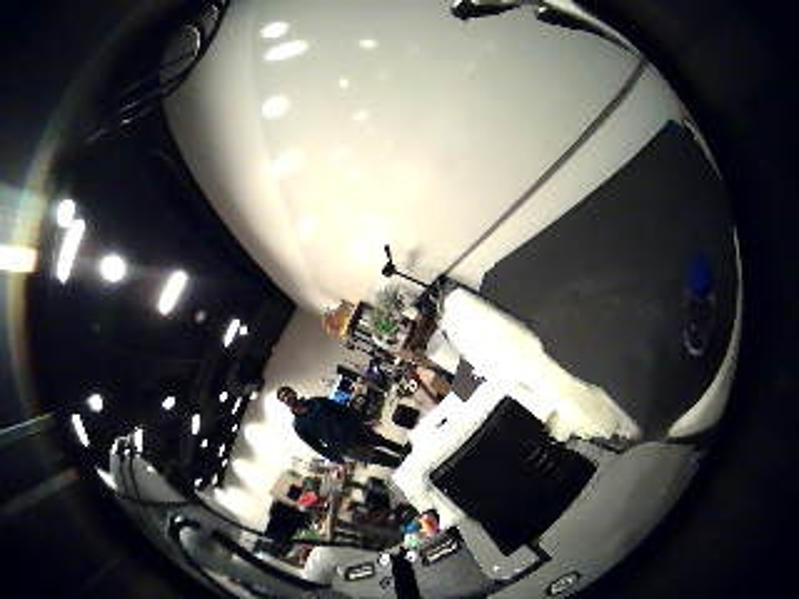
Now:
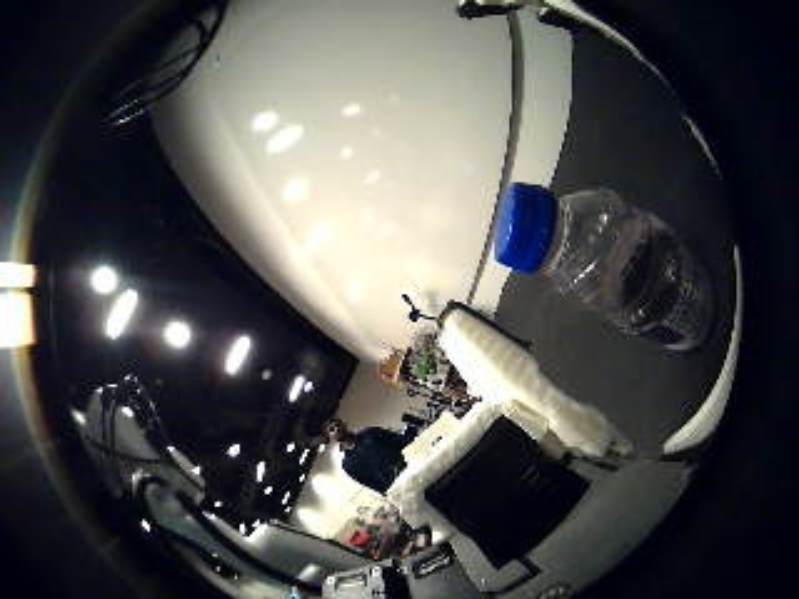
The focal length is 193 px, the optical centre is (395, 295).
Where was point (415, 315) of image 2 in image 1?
[390, 271]
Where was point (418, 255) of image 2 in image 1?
[418, 208]
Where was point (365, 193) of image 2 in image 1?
[392, 120]
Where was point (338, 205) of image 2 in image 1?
[347, 125]
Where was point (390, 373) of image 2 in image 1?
[337, 325]
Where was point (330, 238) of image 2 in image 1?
[316, 162]
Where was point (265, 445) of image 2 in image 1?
[198, 395]
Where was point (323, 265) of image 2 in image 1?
[291, 195]
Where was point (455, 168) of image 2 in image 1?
[509, 138]
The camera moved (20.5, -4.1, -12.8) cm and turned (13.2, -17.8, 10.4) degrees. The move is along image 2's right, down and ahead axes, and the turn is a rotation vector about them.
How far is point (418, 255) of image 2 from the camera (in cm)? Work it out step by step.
Match in image 1: (418, 208)
Lens distortion: small
With the camera's turn undone = (418, 208) rotated by (-13.2, 17.8, -10.4) degrees = (466, 245)
Shift in x = 466 − 418 = 48 px
Pixels from centre = 466 − 395 = 71 px
Depth = (focal length × move right − pixels from centre × move ahead) / shift = (193 × 20.5 − 71 × (-12.8)) / 48 = (3956.5 − (-908.8)) / 48 = 4865.3 / 48 = 101.4 cm
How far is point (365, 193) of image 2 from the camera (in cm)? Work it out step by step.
Match in image 1: (392, 120)
Lens distortion: too large to triangulate
Depth by eye ≈ 78.7 cm
